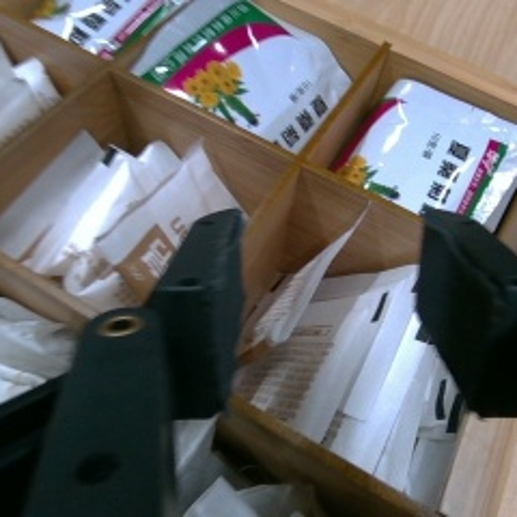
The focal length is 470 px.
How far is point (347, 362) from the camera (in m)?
0.123
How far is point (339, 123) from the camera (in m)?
0.157
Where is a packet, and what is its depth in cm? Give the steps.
Position in the image: (438, 156)
Opposite edges: (366, 122), (513, 190)
Size in the image = √((513 - 366)² + (190 - 122)²) = 162 px
Real size ≈ 5.8 cm
Depth = focal length × real size / size in the image = 470 × 5.8 / 162 = 16.8 cm
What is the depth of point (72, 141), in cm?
14.6
